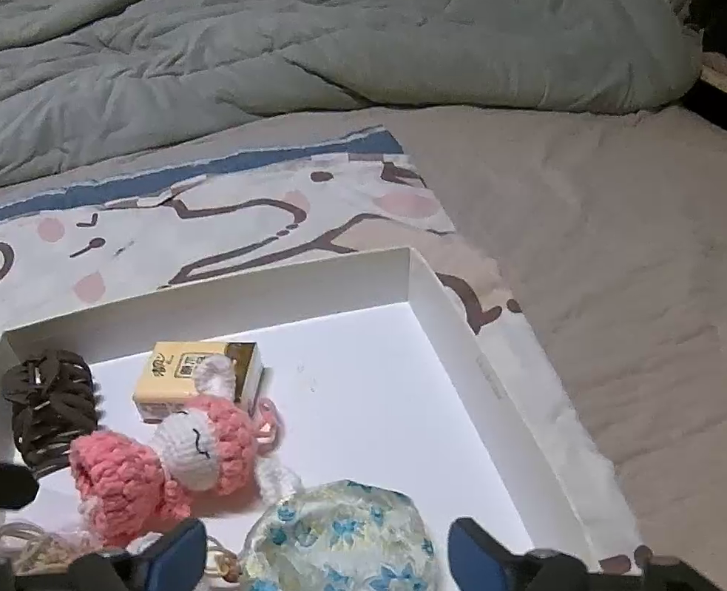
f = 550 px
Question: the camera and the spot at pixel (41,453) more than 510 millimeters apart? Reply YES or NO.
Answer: NO

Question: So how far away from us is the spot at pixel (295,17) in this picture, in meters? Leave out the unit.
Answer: 0.787

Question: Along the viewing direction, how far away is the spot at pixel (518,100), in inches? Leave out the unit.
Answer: 32.7

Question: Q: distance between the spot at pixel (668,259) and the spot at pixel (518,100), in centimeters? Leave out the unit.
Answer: 41.8

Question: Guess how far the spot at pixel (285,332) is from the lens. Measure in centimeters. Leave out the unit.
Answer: 40.6

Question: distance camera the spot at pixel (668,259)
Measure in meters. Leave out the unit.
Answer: 0.522

